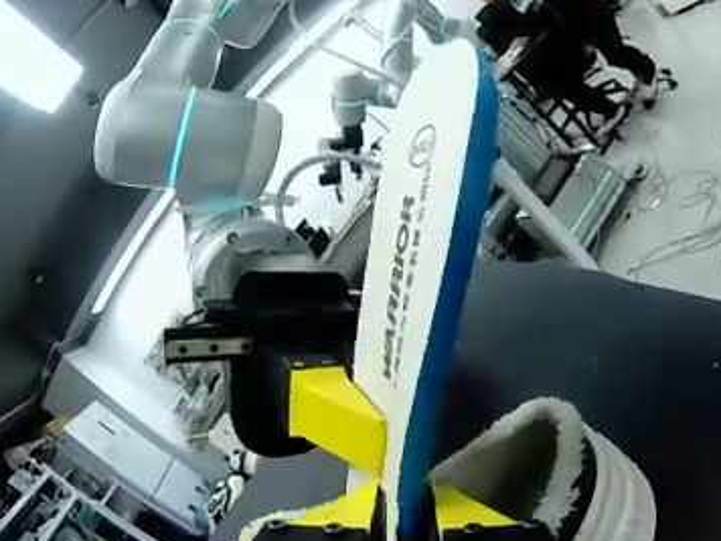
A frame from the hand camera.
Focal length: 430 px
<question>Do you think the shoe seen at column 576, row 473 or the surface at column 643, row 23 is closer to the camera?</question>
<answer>the shoe seen at column 576, row 473</answer>
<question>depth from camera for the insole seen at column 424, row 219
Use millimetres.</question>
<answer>114 mm</answer>
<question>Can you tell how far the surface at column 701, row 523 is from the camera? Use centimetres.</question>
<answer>8.8 cm</answer>
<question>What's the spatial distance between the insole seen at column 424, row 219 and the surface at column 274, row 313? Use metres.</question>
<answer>0.120 m</answer>
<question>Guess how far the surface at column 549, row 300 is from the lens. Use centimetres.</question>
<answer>26.8 cm</answer>
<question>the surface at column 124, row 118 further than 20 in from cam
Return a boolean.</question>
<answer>false</answer>
